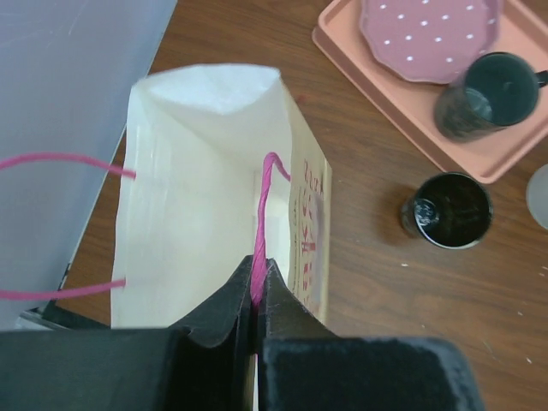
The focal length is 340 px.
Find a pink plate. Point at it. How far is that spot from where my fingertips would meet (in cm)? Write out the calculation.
Where the fingertips would meet: pixel (261, 263), depth ≈ 14.8 cm
Pink plate: pixel (426, 40), depth ≈ 47.1 cm
Forward = object depth − fingertip depth = 47.1 − 14.8 = 32.3 cm
Right of the fingertips ≈ 21.8 cm
Down from the fingertips ≈ -26.3 cm
Straight-line distance = √(forward² + right² + down²) = √(32.3² + 21.8² + (-26.3)²) = 47.0 cm
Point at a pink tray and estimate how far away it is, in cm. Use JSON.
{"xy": [485, 157], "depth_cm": 46.8}
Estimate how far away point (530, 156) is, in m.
0.481
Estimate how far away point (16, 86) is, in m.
0.347
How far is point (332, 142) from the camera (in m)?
0.492
